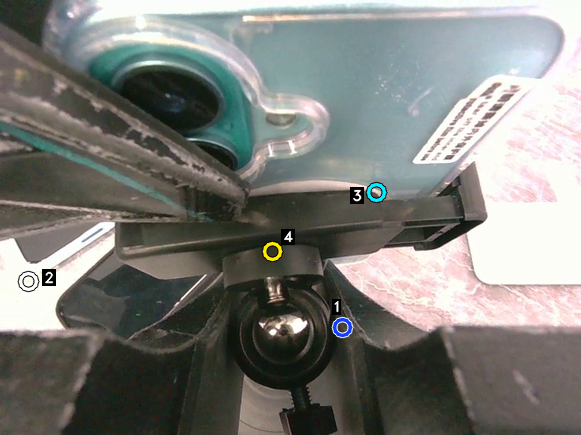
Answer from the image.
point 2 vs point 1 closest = Point 1
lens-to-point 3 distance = 3.5 inches
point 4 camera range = 3.6 inches
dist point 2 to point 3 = 11.9 inches
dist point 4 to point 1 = 1.0 inches
